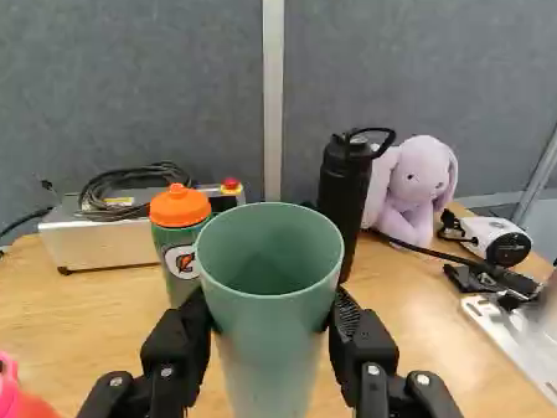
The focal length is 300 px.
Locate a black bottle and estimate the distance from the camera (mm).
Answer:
(344, 200), 429 mm

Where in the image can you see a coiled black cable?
(130, 189)

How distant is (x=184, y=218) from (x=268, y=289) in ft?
0.515

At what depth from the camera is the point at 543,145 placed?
90.2cm

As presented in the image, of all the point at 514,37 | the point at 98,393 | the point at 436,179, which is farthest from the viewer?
the point at 514,37

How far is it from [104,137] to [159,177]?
0.137m

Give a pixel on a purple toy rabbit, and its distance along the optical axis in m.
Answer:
[416, 182], 0.549 m

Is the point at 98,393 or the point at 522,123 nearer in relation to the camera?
the point at 98,393

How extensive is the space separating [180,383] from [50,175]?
2.276ft

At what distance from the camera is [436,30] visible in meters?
0.682

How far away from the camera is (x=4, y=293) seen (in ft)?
1.529

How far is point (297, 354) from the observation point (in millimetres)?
150

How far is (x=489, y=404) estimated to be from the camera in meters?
0.329

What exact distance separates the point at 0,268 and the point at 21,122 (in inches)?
11.07

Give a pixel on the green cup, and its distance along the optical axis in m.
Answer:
(269, 362), 0.149 m

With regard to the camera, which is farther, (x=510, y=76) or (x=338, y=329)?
(x=510, y=76)

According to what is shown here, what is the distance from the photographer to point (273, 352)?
145 millimetres

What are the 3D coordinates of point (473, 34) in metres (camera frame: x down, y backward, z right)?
(-0.382, -0.703, 0.429)

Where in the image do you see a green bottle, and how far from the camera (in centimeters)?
[182, 251], 33.3 centimeters

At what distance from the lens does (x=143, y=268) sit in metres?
0.529

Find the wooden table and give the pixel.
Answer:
[459,406]

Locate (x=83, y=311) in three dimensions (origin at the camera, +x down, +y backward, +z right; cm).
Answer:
(16.1, -43.7, -30.4)

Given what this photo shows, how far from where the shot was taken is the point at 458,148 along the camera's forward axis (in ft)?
2.757
